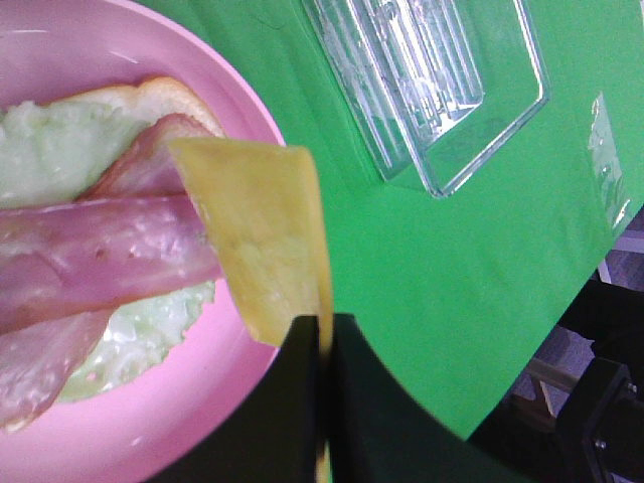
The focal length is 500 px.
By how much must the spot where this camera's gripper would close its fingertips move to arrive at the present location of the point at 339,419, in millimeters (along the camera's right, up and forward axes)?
(3, -3, -35)

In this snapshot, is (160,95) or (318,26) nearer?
(160,95)

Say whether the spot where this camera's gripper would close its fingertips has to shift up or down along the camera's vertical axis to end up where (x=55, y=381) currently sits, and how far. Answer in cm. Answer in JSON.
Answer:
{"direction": "down", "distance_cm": 3.1}

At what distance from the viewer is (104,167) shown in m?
0.203

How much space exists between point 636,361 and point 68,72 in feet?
3.728

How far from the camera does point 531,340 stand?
0.452 meters

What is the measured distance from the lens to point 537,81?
35.1 cm

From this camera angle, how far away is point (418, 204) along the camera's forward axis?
0.355 meters

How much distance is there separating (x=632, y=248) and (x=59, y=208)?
1.982 m

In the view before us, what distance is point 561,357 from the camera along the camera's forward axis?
178.8 cm

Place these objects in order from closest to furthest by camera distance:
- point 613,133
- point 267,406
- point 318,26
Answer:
point 267,406, point 318,26, point 613,133

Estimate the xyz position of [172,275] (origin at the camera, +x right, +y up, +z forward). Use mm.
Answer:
(-65, -25, 220)

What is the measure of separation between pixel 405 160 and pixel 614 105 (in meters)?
0.308

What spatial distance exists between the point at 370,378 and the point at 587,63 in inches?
19.22

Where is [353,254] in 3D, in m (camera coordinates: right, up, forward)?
(0.022, -0.023, 0.323)

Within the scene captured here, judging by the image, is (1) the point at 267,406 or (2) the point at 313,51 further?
(2) the point at 313,51

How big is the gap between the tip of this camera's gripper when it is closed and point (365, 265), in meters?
0.212

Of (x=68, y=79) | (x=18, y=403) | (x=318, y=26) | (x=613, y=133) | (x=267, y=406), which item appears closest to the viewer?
(x=267, y=406)

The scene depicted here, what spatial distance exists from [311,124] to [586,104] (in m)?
0.319

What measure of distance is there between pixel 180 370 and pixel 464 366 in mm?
242

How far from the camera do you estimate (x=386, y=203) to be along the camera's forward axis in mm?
337

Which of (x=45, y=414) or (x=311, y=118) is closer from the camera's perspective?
(x=45, y=414)

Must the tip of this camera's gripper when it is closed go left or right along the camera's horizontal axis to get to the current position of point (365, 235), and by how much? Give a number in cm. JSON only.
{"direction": "right", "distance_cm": 3.0}

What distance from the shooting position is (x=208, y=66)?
8.97 inches

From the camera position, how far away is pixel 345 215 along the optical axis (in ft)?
1.041

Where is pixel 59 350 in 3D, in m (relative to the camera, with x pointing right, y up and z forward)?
(-0.101, -0.051, 0.195)

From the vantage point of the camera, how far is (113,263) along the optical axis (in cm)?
20.4
